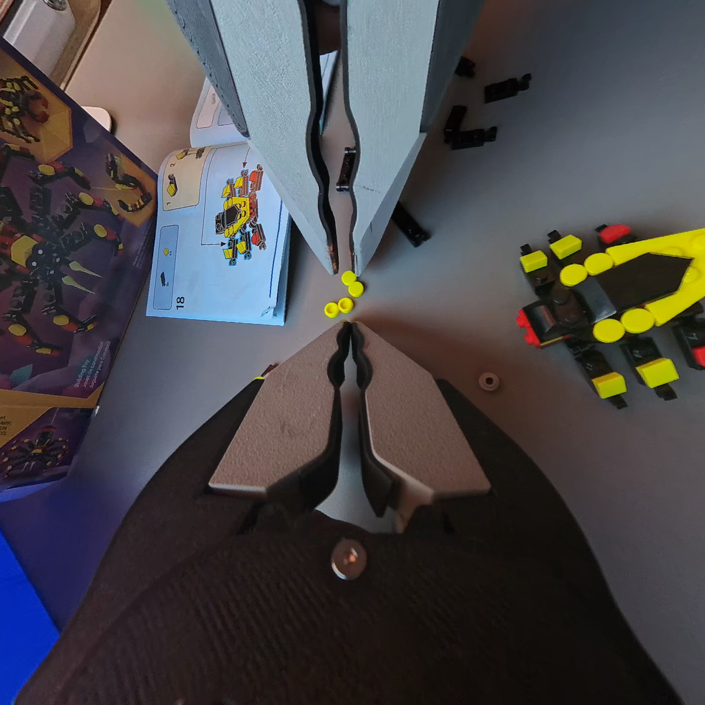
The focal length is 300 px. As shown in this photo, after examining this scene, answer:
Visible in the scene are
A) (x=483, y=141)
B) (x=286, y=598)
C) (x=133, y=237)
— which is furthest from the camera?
(x=133, y=237)

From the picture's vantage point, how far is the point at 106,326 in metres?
0.184

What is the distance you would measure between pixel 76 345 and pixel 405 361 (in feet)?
0.627

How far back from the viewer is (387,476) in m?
0.069

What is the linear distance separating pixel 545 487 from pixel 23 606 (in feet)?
0.864

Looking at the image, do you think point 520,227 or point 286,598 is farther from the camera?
point 520,227

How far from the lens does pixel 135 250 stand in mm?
192

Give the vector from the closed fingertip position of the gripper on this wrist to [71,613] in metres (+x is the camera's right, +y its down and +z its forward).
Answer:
(-0.153, 0.157, 0.009)

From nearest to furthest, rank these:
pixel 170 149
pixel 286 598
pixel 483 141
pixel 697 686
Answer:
pixel 286 598, pixel 697 686, pixel 483 141, pixel 170 149

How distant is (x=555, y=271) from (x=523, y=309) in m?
0.032

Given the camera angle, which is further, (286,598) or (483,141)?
(483,141)

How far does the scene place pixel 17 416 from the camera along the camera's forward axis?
15.4 centimetres

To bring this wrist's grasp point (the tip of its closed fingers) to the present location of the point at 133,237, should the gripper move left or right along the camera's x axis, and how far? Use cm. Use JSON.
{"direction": "left", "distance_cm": 13.9}

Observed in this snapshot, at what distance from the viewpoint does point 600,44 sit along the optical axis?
0.152 metres

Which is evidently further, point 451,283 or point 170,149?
point 170,149

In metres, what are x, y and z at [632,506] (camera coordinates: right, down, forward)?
(0.104, 0.058, 0.110)

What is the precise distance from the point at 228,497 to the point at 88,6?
0.328 meters

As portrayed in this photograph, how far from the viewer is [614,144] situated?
14.0cm

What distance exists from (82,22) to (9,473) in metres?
0.283

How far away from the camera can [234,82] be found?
94 millimetres

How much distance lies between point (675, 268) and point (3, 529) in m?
0.365

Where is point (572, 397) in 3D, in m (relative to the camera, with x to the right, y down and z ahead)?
(0.091, 0.019, 0.123)

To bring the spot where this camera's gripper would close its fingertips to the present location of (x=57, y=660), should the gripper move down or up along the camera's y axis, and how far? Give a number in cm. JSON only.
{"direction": "down", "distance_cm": 5.9}

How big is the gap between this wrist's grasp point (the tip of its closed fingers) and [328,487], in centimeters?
9.1

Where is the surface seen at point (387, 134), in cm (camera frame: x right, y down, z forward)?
(1.2, -7.3, 9.9)

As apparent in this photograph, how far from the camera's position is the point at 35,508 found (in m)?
0.184

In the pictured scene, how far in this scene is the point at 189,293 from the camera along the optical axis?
184 millimetres
